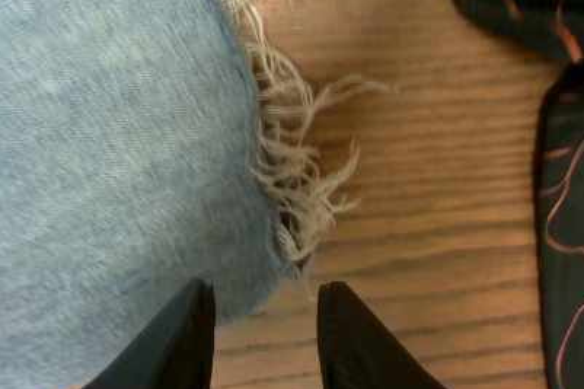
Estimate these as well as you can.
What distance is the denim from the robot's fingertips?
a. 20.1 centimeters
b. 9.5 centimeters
b

